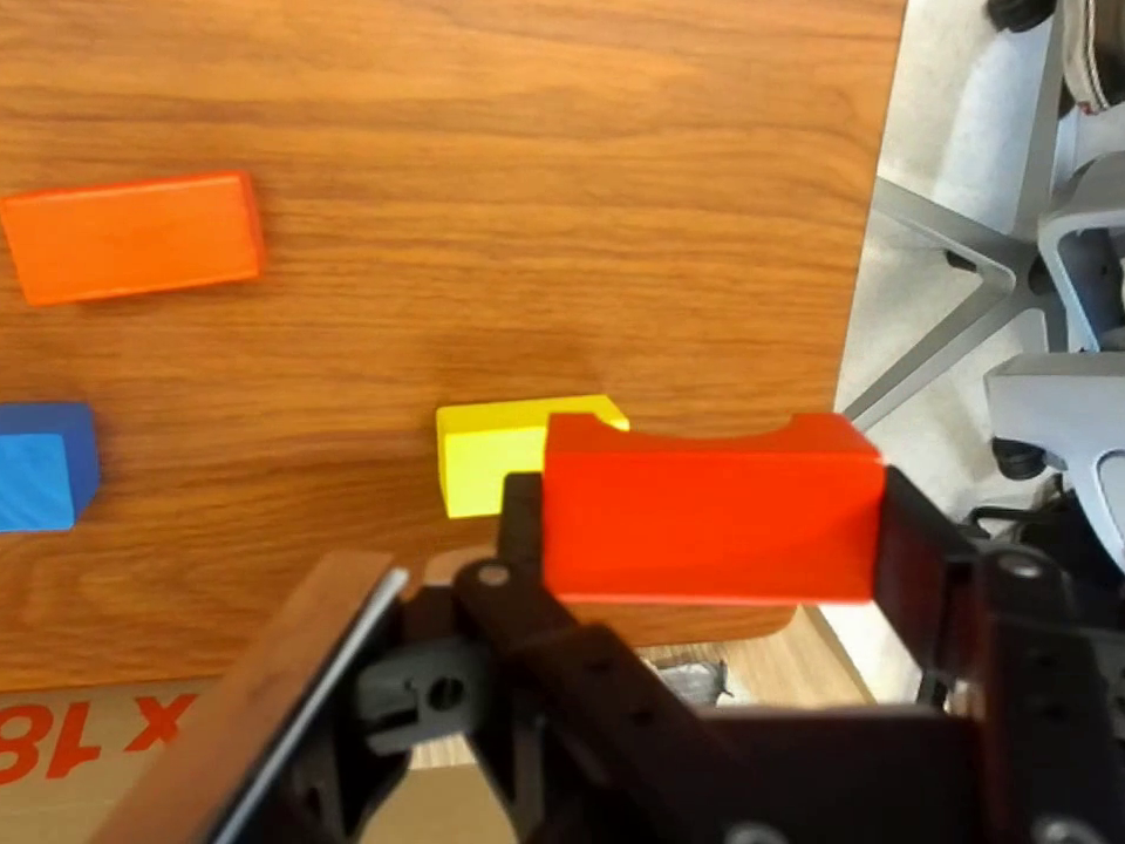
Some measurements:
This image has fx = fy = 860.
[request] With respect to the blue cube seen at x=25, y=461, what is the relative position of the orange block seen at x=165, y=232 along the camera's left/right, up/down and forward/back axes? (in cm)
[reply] 4.4 centimeters to the right, then 6.1 centimeters up, then 1.1 centimeters back
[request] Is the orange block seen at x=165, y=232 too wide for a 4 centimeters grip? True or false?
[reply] False
